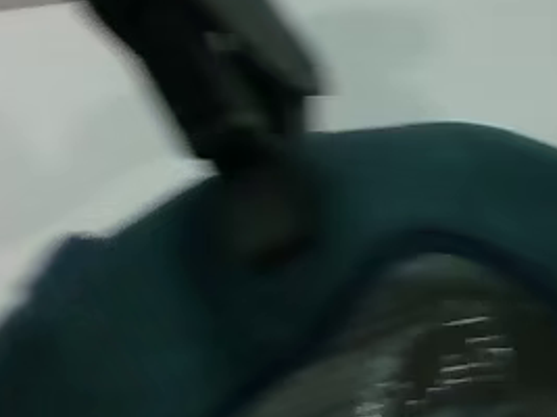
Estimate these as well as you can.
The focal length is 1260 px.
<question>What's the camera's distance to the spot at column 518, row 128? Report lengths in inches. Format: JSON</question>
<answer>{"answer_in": 25.5}</answer>
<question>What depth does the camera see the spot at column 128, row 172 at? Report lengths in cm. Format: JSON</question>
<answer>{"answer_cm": 67.6}</answer>
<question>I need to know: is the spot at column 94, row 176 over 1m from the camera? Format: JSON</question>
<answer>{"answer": false}</answer>
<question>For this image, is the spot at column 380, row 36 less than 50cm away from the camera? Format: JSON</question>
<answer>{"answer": false}</answer>
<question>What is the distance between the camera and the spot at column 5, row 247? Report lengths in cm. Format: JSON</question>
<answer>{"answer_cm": 63.9}</answer>
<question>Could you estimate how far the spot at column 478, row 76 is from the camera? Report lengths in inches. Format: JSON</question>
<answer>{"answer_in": 27.0}</answer>
